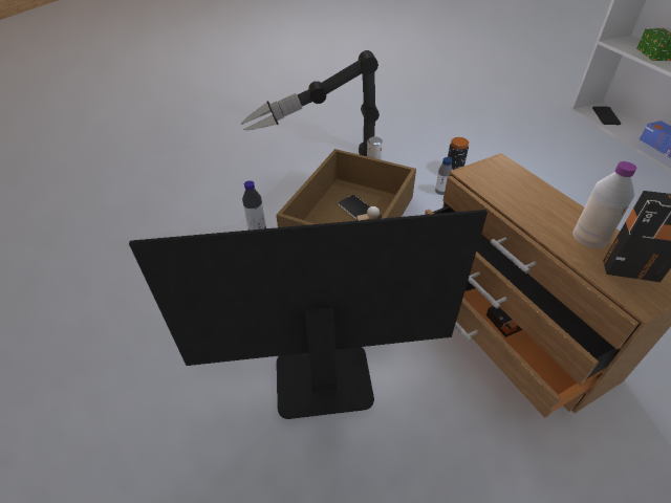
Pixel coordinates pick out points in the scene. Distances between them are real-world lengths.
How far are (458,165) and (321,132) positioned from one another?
0.62 meters

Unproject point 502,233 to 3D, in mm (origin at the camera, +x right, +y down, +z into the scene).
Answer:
(366, -40, 972)

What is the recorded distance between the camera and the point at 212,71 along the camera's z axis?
2356mm

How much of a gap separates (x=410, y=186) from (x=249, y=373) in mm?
789

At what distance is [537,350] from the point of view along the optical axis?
99.9 cm

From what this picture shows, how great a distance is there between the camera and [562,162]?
5.547 feet

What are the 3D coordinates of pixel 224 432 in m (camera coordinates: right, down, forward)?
(-0.241, 0.395, 0.968)

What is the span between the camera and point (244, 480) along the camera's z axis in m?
0.90

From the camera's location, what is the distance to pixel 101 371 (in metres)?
1.08

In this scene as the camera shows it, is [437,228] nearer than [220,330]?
Yes

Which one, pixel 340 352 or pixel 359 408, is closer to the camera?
pixel 359 408

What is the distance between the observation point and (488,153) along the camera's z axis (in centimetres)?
174.6

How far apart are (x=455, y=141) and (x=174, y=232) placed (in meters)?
0.99

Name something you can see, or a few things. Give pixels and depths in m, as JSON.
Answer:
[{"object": "box", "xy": [643, 240], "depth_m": 0.763}, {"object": "bottle", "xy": [606, 208], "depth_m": 0.818}, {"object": "monitor", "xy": [315, 285], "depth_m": 0.807}]

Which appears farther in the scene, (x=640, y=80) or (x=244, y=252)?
(x=640, y=80)

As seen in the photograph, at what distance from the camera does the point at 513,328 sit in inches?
39.71

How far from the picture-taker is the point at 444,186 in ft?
5.03

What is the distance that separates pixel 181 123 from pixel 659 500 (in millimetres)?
2006
